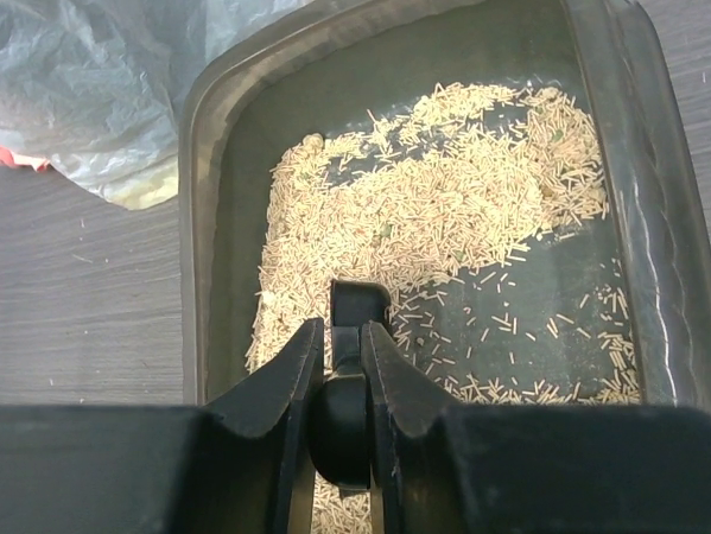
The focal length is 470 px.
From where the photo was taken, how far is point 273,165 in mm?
352

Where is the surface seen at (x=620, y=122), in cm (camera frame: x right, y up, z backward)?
(9.5, 5.2, -16.8)

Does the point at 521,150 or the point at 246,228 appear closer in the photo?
the point at 521,150

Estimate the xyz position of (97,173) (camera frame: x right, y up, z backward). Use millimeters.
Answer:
(-218, 79, -390)

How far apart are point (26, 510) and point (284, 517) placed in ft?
0.139

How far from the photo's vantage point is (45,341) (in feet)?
1.569

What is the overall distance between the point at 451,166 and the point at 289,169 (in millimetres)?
123

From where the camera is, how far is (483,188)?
0.918ft

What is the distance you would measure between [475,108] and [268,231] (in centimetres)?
16.5

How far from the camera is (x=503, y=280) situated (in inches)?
10.37

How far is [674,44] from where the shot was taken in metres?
0.251

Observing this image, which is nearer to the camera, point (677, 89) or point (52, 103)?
point (677, 89)

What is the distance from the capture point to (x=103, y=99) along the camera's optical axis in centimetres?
31.6

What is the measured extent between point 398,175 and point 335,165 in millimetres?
51

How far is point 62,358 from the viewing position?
45.9 cm

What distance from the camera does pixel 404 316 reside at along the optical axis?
0.930ft

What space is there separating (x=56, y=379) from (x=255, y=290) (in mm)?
280

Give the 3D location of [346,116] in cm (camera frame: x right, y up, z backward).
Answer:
(-0.7, 10.5, -32.7)

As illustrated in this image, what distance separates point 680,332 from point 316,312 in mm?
206

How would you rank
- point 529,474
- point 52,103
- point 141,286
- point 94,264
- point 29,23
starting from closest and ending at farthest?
point 529,474 < point 29,23 < point 52,103 < point 141,286 < point 94,264

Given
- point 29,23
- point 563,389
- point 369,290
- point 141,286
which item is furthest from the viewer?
point 141,286

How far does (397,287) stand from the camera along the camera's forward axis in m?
0.290

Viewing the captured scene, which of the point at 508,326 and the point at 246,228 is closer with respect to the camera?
the point at 508,326
